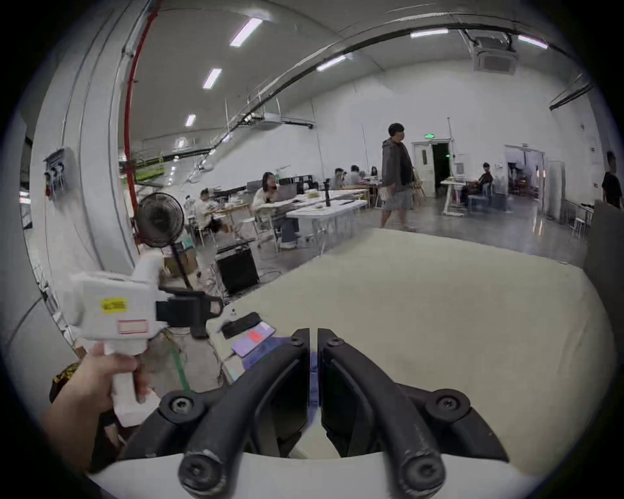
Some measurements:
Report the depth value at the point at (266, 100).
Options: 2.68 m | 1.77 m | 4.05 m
4.05 m
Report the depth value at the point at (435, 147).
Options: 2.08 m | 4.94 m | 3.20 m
4.94 m
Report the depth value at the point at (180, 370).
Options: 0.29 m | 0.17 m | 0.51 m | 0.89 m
0.89 m
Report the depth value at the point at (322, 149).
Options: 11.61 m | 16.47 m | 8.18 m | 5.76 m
8.18 m
